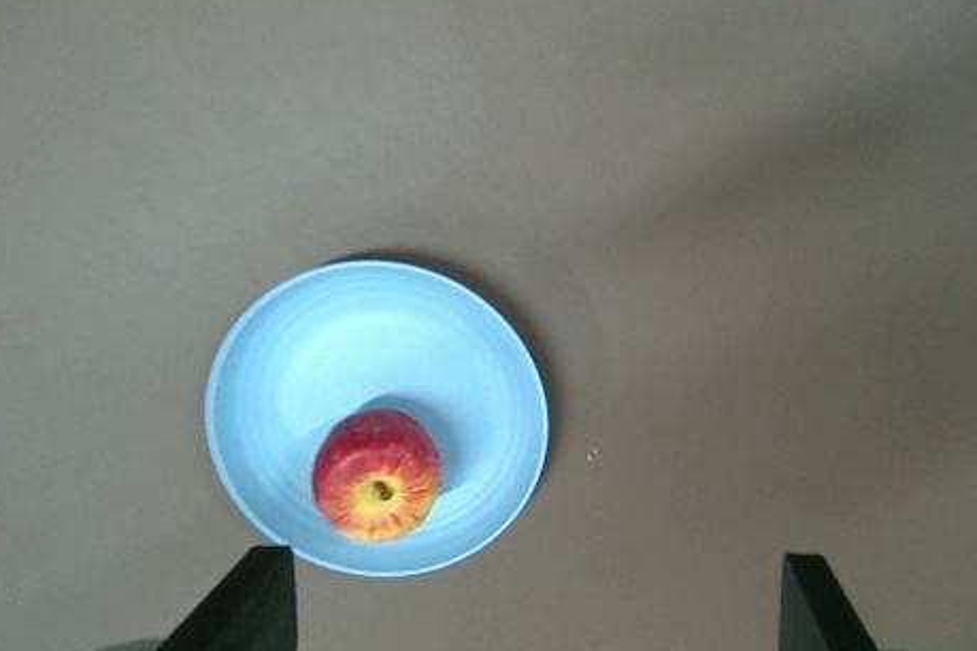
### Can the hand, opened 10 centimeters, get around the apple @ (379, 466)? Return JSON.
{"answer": true}

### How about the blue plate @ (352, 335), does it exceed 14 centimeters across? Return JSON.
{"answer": true}

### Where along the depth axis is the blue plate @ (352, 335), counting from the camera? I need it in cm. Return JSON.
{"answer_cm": 49.0}

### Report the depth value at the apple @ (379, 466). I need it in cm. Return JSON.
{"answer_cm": 44.8}

